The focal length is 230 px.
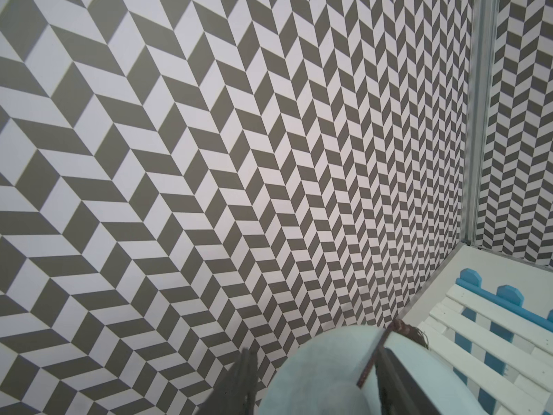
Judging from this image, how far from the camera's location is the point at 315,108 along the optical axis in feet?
0.976

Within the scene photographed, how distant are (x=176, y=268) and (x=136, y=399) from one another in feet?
0.469

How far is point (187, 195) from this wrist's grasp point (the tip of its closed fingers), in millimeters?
193

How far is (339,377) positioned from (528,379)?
0.190 metres

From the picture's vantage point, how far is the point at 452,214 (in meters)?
0.583

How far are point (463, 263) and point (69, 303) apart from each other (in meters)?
0.774

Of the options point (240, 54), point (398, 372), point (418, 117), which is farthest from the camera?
point (418, 117)

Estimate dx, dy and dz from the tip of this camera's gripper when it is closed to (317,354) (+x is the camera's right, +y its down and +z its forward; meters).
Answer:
(0.012, 0.022, 0.034)

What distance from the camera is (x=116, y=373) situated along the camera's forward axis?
0.807 ft

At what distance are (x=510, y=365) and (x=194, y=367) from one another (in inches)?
13.02

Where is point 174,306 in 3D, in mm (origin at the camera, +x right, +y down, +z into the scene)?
(-109, 102, 261)

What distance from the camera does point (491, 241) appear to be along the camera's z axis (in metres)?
0.601

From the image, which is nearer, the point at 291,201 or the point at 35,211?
the point at 35,211

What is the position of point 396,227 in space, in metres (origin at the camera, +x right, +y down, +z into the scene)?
(0.251, 0.038, 0.453)

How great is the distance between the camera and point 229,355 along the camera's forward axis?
30.9cm

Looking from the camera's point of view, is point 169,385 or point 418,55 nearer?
point 169,385

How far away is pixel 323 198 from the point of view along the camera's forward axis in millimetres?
337

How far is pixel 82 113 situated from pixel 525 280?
2.645 ft

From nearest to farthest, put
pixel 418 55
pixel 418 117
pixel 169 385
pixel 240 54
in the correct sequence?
1. pixel 240 54
2. pixel 169 385
3. pixel 418 55
4. pixel 418 117

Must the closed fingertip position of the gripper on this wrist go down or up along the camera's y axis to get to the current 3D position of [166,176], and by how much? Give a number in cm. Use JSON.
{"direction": "up", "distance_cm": 8.2}

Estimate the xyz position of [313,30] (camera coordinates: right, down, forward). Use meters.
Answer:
(0.045, -0.188, 0.274)

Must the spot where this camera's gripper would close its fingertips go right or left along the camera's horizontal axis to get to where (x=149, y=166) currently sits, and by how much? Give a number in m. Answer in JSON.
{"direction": "left", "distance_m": 0.121}

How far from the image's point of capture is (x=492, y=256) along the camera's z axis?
54.5 cm

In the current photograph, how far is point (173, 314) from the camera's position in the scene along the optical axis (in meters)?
0.262

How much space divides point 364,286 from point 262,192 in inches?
11.56

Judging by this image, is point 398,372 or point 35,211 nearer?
point 398,372

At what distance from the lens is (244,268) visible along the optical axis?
0.294 m
